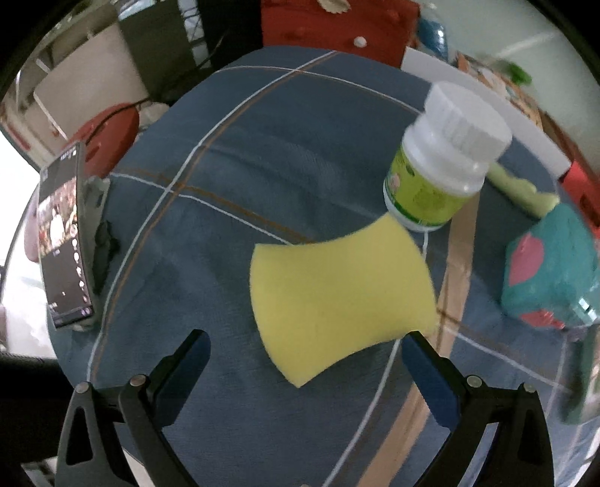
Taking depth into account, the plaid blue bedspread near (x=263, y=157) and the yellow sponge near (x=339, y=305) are fourteen centimetres apart.
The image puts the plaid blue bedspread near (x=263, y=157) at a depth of eighteen centimetres.
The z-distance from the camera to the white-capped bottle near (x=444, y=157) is ten centimetres.
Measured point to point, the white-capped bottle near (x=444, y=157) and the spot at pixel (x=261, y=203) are thirteen centimetres apart.
